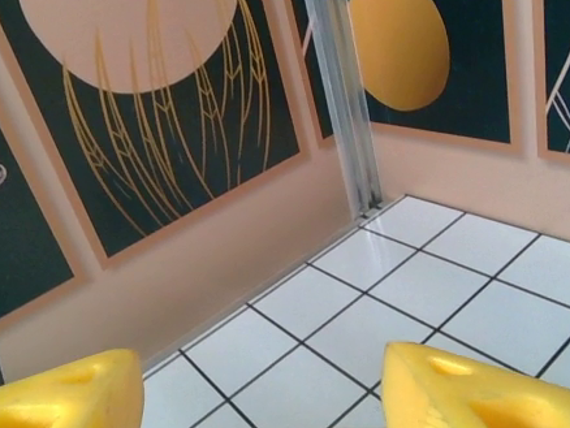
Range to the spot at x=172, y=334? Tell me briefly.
I'd estimate 0.684 metres.
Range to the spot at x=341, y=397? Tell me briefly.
I'd estimate 0.498 metres.
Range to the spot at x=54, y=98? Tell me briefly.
I'd estimate 0.520 metres.
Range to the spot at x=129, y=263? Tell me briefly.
I'd estimate 0.622 metres.
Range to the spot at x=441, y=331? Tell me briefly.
I'd estimate 0.540 metres.
